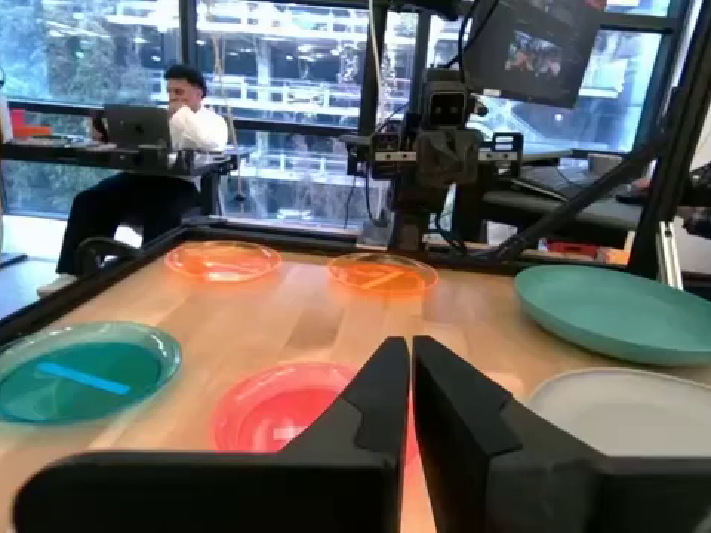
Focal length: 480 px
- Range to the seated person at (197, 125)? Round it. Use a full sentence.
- The range from the camera to the seated person at (197, 125) is 8 feet.
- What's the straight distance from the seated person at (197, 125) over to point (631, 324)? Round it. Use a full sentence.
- Taking depth into account, the seated person at (197, 125) and point (631, 324) are 8 feet apart.
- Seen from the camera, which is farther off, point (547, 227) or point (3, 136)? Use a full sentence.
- Of point (547, 227) and point (3, 136), the one with the larger depth is point (3, 136).
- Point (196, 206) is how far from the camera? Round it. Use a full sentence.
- Point (196, 206) has a depth from the camera of 8 feet.
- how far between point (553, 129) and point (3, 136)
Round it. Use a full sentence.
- The Euclidean distance from point (553, 129) to point (3, 136) measures 10 feet.
